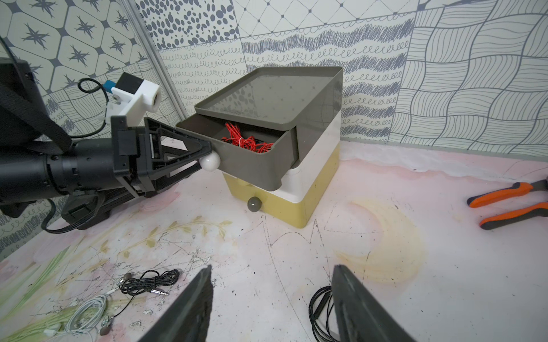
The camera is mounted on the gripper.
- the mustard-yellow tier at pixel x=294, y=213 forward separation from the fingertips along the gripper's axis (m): 0.21
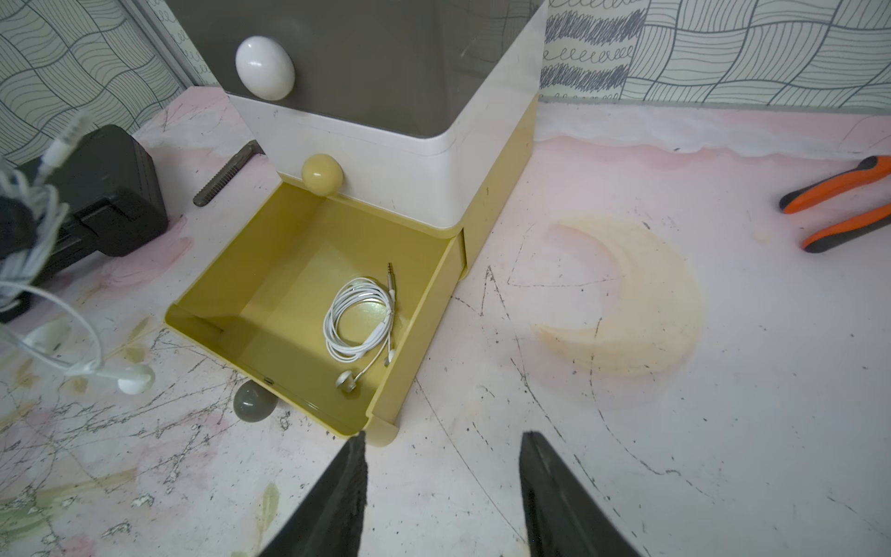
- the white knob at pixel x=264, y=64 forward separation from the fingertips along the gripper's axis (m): 0.13
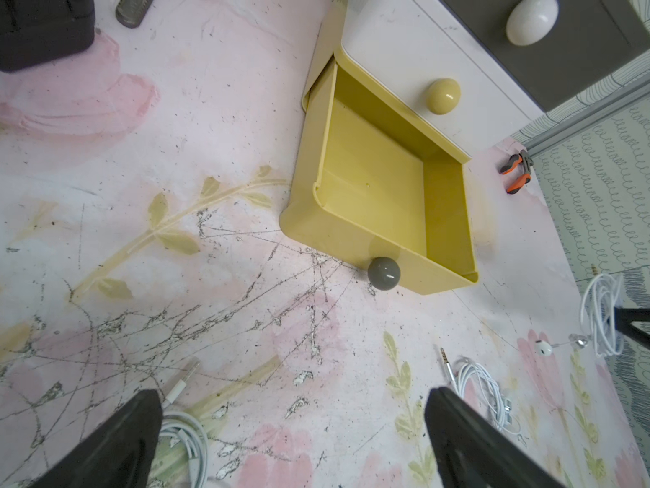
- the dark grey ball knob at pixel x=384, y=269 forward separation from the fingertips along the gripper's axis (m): 0.15
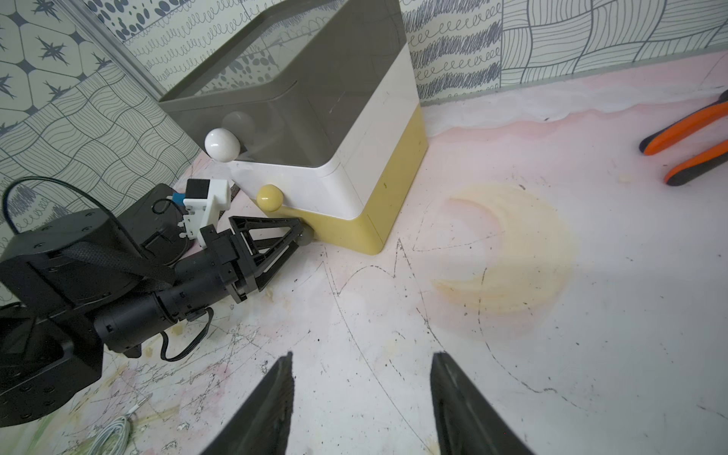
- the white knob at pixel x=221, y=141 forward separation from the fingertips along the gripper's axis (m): 0.17
